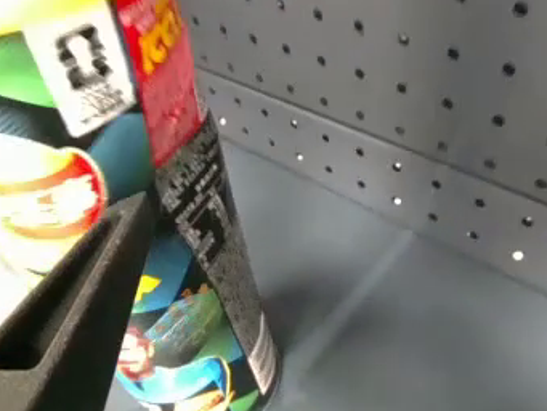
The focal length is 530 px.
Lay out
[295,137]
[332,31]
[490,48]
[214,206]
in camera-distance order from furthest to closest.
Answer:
[295,137] > [332,31] > [490,48] > [214,206]

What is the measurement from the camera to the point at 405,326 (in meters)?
0.27

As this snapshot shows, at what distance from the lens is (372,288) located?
288 millimetres

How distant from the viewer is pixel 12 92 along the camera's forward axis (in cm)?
11.9

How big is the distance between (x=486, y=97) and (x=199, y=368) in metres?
0.16

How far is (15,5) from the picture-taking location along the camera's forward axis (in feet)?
0.36

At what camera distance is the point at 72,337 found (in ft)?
0.28

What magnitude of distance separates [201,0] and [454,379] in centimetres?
26.1

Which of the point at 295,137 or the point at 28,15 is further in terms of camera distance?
the point at 295,137

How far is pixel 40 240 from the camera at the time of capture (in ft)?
0.47

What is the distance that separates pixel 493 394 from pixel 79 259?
21.4cm

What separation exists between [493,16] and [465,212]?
0.10 m

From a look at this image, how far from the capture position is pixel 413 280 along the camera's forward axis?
287mm

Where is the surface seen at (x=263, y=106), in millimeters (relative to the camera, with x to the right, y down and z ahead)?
(-6, -64, 344)

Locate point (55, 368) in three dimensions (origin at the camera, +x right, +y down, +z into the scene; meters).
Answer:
(-0.031, 0.024, 0.078)

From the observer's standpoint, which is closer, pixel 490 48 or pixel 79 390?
pixel 79 390

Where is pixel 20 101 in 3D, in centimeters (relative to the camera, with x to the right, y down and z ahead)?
(-5.5, -2.2, 12.0)

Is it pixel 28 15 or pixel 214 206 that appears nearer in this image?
pixel 28 15

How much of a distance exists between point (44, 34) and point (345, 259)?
0.722 feet

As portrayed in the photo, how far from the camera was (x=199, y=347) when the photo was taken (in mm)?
194

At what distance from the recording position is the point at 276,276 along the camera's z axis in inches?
12.00

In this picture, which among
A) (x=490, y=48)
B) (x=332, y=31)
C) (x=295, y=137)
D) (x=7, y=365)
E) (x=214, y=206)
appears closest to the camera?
(x=7, y=365)

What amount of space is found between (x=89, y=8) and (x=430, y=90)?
0.553ft
